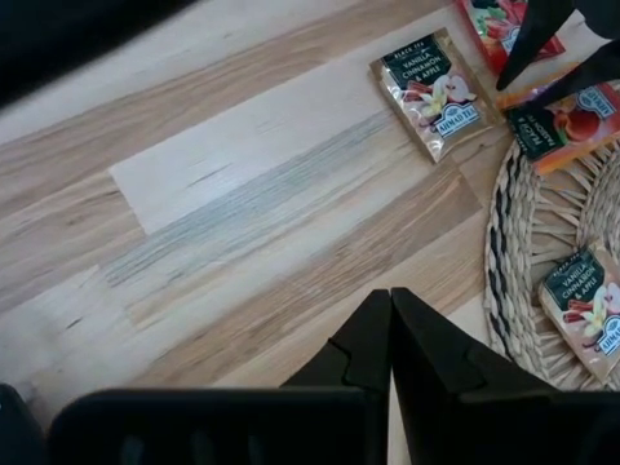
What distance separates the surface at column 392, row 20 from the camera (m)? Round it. The depth is 0.27 m.
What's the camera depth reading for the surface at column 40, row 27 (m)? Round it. 0.25 m, roughly.
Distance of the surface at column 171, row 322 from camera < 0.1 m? No
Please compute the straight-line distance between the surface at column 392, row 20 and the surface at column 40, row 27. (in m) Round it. The distance is about 0.21 m.
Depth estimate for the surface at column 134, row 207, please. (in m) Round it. Roughly 0.24 m.
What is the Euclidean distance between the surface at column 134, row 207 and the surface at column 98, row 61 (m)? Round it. roughly 0.09 m
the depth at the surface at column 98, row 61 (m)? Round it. Somewhere near 0.25 m.
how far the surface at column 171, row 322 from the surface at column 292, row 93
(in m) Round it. About 0.15 m apart.
